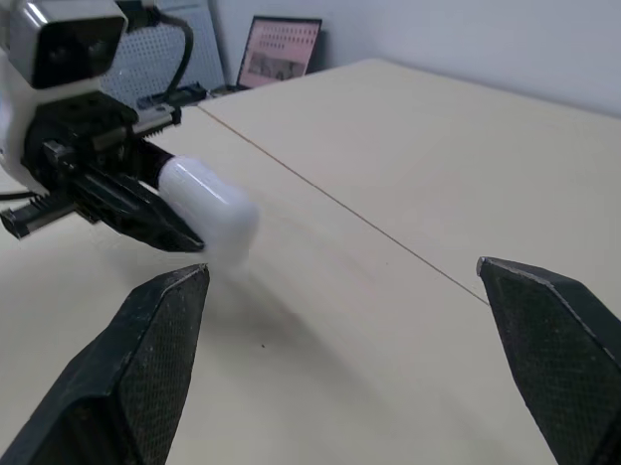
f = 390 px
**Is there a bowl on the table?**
No, there's no bowl.

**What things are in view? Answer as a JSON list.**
["robot arm with black gripper", "white rounded object", "table", "desk calendar", "black cable", "perforated panel", "two dark gripper fingers", "wall"]

**Depth-wise, which is further back, the point at (208,206) or the spot at pixel (110,397)?**
The point at (208,206)

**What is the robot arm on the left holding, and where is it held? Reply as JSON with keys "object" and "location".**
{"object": "white rounded object", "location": "in the gripper of the robot arm on the left"}

**How much distance separates the camera from the spot at pixel (91,60) in inches? No need to be exact. Don't use digits.**
Seven inches

